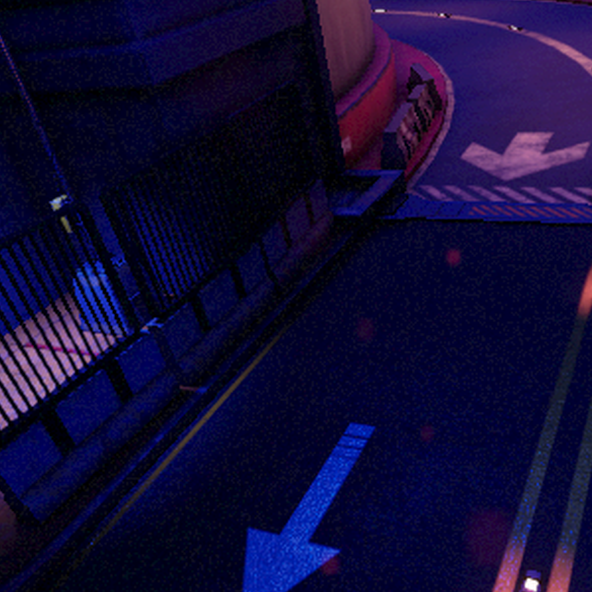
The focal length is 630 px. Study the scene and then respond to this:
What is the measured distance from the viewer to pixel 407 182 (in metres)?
15.1

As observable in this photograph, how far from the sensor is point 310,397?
28.5ft

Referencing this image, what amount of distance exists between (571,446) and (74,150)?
8.90 metres

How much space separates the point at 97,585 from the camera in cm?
670

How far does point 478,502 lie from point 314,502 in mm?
1851

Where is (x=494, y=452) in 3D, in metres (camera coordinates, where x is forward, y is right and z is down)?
(6.95, 2.33, 1.84)

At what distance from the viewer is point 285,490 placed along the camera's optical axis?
7248 mm

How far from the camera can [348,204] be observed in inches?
554

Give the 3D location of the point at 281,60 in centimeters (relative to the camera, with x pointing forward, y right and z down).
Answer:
(1252, -13, -420)

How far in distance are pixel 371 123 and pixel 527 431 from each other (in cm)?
1223

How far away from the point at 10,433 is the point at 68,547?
4.56 feet

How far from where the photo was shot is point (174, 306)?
9131 mm

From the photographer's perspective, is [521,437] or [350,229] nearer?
[521,437]

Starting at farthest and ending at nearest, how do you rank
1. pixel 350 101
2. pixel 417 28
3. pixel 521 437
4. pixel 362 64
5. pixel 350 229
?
pixel 417 28, pixel 362 64, pixel 350 101, pixel 350 229, pixel 521 437

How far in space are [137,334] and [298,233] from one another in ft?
13.7

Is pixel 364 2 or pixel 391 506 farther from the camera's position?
pixel 364 2

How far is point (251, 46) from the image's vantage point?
1169cm

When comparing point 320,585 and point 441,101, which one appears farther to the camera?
point 441,101

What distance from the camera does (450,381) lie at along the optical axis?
830 centimetres

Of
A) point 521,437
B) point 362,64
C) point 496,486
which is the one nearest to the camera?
point 496,486

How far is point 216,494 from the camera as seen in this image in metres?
7.47

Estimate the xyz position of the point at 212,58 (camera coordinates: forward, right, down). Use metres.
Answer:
(10.43, -1.13, -3.45)

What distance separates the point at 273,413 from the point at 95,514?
2464 mm
